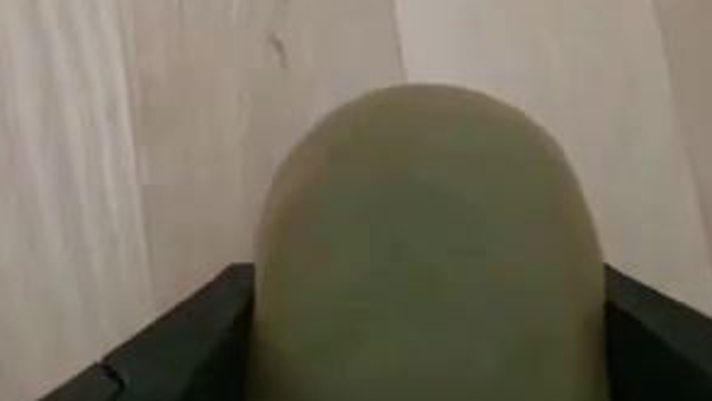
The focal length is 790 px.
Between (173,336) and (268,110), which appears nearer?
(173,336)

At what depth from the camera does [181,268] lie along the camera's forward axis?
0.430 ft

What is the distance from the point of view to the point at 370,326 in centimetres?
8.5

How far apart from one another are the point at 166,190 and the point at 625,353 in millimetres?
79

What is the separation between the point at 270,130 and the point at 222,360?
6.2cm

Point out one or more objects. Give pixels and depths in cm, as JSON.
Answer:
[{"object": "olive-brown oval fruit", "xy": [428, 324], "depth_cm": 8.5}]

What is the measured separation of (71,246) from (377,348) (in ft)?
0.223

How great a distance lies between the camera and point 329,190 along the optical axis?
9.0 cm

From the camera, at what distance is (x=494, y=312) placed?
0.282ft

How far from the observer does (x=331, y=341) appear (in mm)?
85

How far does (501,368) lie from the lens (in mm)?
85

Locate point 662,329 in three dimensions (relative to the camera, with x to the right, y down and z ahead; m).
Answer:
(0.032, 0.013, 0.082)

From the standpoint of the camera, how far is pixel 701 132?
5.53 inches

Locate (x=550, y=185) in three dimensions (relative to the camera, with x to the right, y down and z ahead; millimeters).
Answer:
(23, -2, 94)

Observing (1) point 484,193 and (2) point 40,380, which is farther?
(2) point 40,380

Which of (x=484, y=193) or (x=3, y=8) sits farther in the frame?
(x=3, y=8)

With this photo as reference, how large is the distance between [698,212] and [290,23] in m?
0.079

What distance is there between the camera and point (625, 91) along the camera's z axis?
14.0cm
